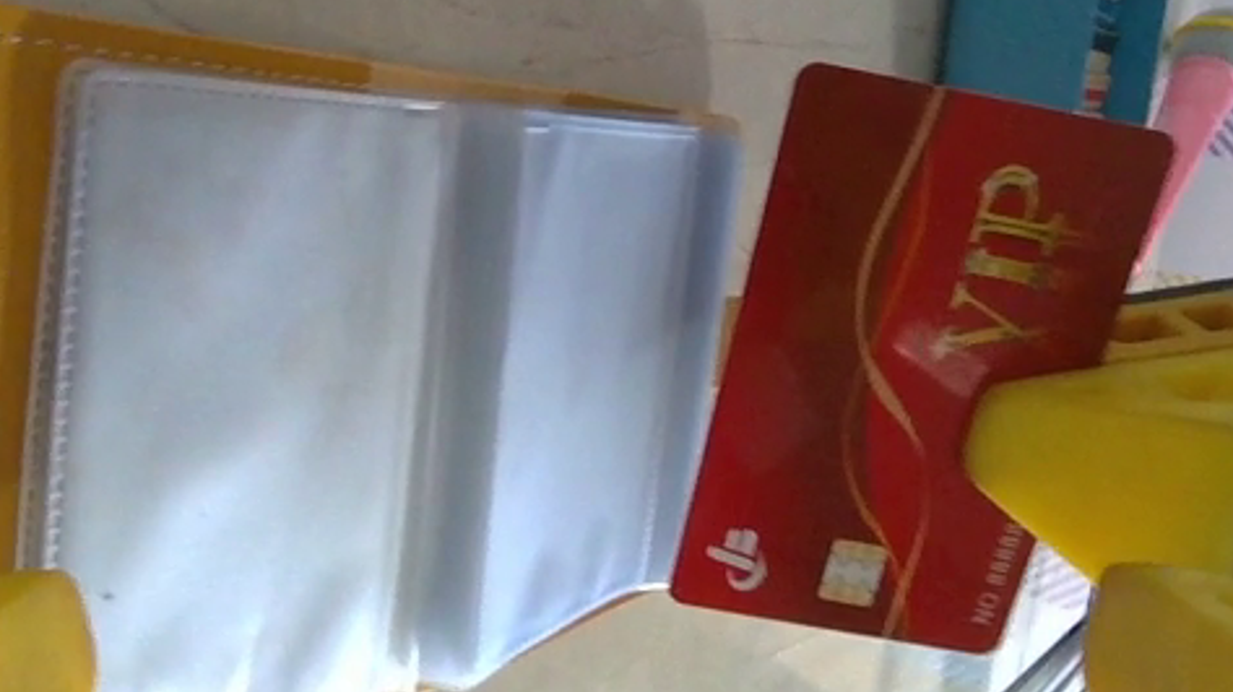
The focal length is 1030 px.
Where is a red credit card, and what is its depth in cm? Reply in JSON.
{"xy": [950, 235], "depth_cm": 14.5}
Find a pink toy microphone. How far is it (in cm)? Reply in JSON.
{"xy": [1223, 50], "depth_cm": 56.0}
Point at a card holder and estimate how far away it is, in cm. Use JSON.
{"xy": [373, 378], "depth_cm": 14.7}
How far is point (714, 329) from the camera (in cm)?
21.2
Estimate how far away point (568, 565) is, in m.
0.189
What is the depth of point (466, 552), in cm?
16.9
